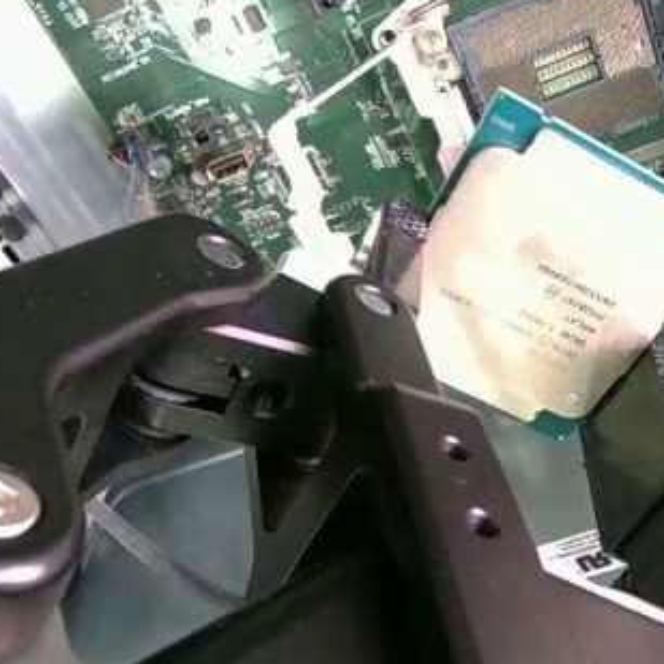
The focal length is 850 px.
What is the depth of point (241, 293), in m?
0.103
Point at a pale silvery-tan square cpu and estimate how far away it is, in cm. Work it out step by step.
Location: (561, 263)
Endpoints: (434, 211), (654, 338)
Size in pixels = sqrt((654 - 434)**2 + (338 - 211)**2) = 254 px
Actual size ~ 4.4 cm
Depth = focal length * actual size / size in pixels = 850 * 4.4 / 254 = 14.7 cm
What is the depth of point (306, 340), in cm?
10.8
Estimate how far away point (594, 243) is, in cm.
14.0
